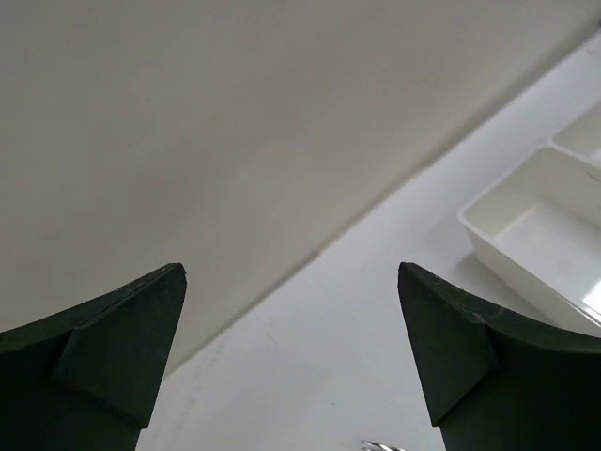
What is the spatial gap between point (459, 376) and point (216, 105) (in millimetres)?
356

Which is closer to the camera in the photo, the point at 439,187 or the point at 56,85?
the point at 56,85

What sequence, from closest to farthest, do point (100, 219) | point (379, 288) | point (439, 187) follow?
point (100, 219)
point (379, 288)
point (439, 187)

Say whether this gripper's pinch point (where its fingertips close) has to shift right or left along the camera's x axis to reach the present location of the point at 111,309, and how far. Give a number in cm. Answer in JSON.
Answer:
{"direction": "left", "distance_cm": 4.4}

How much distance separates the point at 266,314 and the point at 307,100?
1.049 ft

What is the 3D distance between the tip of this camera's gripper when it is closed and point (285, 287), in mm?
440

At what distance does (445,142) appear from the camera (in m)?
0.59

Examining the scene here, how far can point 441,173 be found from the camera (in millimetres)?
588

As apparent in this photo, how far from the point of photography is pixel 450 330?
97 mm

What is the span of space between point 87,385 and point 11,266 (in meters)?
0.37

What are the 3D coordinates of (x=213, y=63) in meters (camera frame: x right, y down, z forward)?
(-0.087, -0.162, 0.355)

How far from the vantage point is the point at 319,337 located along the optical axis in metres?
0.51

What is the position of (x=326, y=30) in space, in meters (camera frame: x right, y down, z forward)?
(0.025, -0.215, 0.392)

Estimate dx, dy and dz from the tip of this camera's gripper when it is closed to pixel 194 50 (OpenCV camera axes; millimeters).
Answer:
(-95, -184, 191)

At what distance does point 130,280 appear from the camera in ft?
1.45

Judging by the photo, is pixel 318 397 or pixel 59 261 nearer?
pixel 59 261

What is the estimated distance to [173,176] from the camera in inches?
15.61

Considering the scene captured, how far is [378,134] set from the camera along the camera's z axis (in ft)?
1.68

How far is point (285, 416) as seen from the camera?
1.526ft

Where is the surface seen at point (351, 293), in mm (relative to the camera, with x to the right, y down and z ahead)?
(70, 90, 528)

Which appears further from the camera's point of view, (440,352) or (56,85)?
(56,85)

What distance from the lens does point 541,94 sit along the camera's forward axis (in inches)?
23.64

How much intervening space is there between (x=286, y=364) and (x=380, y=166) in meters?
0.31

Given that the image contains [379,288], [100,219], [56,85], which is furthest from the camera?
[379,288]

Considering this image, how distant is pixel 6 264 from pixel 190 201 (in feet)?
0.62

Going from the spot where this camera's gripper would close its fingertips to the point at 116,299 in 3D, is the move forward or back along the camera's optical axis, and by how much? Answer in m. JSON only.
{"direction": "back", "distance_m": 0.046}

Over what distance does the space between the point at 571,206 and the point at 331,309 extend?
13.16 inches
